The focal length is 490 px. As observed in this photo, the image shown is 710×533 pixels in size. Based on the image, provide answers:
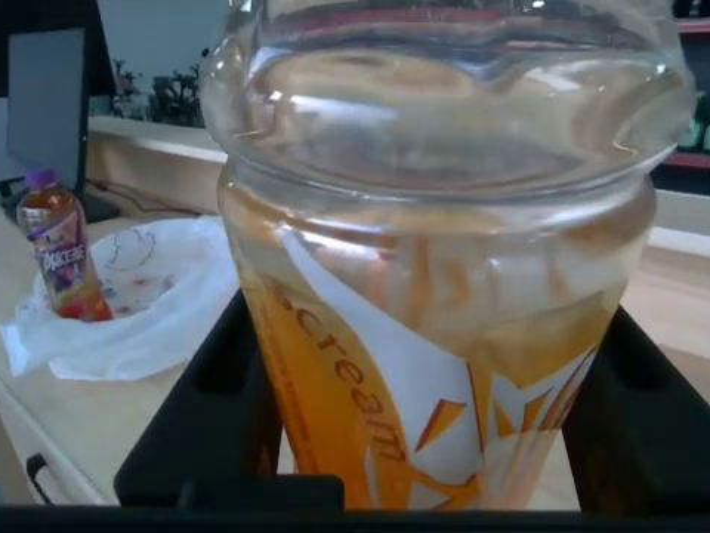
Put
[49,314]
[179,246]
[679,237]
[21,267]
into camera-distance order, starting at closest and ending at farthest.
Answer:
[679,237] → [49,314] → [179,246] → [21,267]

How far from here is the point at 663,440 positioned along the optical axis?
6.8cm

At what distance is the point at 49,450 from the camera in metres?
0.469

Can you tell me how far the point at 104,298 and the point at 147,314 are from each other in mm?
115

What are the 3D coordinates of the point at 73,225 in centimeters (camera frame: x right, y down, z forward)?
(-32.5, -4.7, 57.2)

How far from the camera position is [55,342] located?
0.499m

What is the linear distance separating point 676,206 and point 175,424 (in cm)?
55.1

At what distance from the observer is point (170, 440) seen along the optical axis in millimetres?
73

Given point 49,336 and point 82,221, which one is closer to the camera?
point 49,336

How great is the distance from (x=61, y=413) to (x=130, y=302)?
0.209m

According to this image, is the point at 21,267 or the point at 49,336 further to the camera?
the point at 21,267

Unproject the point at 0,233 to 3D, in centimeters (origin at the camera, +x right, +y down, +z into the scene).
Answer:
(-77.8, -7.3, 109.4)

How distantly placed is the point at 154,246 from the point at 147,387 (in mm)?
290

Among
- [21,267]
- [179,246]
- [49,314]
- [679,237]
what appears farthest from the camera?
[21,267]

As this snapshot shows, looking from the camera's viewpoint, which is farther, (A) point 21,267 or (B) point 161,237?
(A) point 21,267

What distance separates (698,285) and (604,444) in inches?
20.31

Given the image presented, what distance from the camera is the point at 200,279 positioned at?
0.617m

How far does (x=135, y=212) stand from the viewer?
3.777ft

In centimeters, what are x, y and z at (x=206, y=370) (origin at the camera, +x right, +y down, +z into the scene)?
(-2.6, 1.9, 8.7)

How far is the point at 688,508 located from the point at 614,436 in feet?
0.046

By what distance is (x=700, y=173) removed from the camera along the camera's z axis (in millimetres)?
1662

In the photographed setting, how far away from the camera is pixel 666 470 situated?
63 mm

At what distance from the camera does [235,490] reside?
6.5cm
